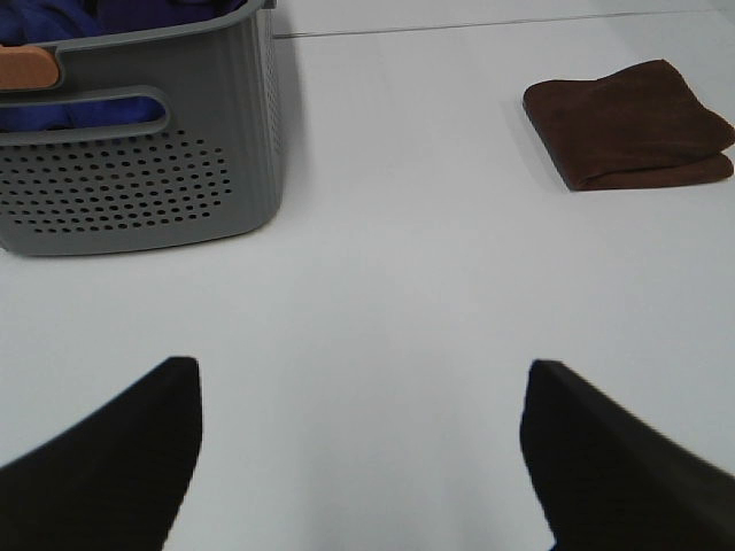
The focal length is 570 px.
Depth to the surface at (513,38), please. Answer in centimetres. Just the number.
69.0
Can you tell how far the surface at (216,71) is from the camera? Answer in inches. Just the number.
13.6
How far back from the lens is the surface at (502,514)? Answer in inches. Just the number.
13.3
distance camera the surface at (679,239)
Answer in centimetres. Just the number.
48.2
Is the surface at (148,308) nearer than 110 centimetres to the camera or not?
Yes.
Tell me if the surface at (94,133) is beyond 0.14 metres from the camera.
Yes.
